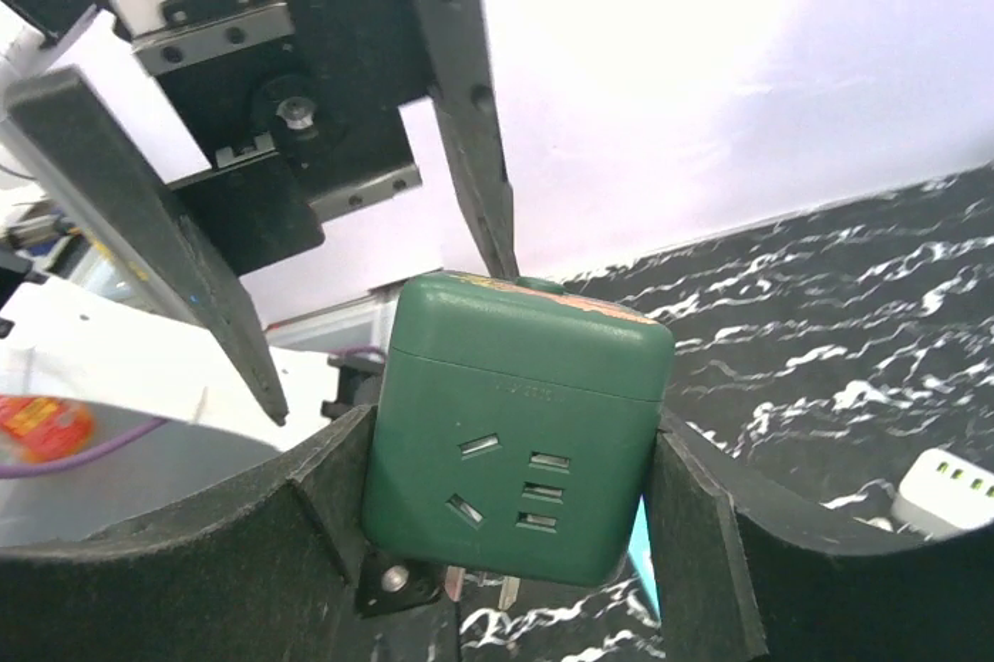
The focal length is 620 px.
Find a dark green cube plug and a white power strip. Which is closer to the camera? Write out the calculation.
Dark green cube plug: pixel (529, 365), depth ~ 11.7 cm
White power strip: pixel (953, 496), depth ~ 41.0 cm
Depths: 11.7 < 41.0
Closer: dark green cube plug
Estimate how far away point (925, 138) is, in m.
0.73
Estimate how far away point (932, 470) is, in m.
0.43
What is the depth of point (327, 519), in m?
0.11
